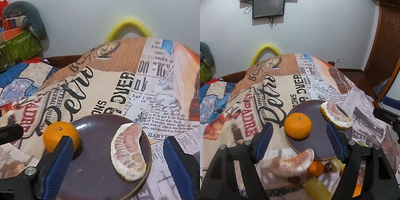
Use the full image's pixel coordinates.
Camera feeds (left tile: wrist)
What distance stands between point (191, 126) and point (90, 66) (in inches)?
13.74

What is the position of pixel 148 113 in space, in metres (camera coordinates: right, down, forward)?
(0.107, 0.030, 0.345)

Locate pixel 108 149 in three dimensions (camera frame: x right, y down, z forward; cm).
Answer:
(1.4, 8.7, 27.6)

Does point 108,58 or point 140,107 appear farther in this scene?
point 108,58

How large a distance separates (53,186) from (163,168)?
0.208 meters

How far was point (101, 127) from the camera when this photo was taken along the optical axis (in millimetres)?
313

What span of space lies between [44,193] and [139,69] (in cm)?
45.7

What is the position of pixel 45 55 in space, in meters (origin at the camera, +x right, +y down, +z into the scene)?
(-0.641, -0.518, 1.755)

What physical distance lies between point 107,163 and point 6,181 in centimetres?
20.7

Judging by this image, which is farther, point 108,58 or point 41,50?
point 41,50

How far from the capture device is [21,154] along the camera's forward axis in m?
0.289

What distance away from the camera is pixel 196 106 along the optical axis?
32.7cm

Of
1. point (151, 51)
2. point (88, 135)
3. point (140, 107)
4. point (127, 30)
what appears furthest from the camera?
point (127, 30)

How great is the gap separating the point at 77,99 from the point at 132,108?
5.80 inches

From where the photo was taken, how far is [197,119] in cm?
30.1

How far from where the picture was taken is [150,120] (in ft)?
1.061

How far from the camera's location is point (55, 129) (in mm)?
267

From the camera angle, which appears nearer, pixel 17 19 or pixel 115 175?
pixel 115 175

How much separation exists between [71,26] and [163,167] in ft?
4.966

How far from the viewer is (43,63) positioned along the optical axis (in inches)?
38.98

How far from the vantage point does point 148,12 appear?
114.3 centimetres

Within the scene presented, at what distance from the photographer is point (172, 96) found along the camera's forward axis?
37.5 cm

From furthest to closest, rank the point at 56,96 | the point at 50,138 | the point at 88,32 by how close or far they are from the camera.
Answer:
the point at 88,32, the point at 56,96, the point at 50,138
